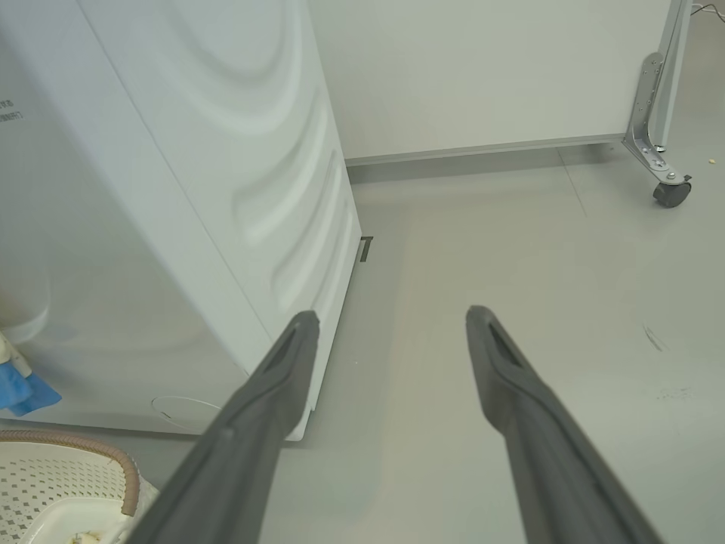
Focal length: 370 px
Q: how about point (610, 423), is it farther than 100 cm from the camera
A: No.
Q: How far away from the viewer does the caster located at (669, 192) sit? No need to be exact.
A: 66 cm.
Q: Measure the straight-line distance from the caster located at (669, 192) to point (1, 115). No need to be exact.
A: 92 cm.
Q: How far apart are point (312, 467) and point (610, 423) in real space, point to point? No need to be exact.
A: 38 cm.
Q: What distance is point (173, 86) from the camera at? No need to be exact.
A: 27 cm.
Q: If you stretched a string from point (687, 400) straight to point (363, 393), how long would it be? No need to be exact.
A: 42 cm.
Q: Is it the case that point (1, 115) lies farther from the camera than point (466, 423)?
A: No.
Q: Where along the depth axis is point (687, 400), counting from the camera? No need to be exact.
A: 43 cm.
